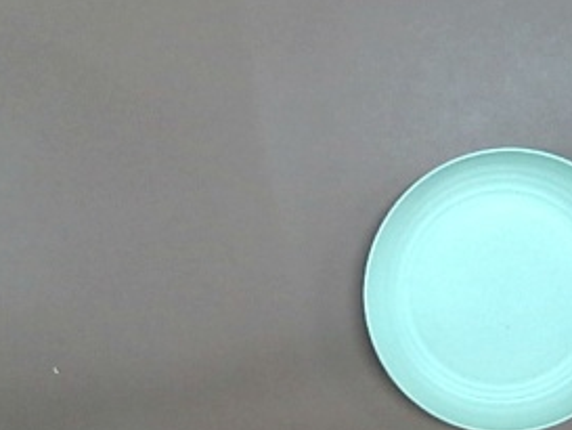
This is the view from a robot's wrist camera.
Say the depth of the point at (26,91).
68.9 centimetres
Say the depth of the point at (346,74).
65.5 centimetres
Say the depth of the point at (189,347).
67.4 centimetres
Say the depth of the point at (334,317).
65.8 centimetres
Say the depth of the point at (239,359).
66.8 centimetres
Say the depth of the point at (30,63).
68.9 centimetres
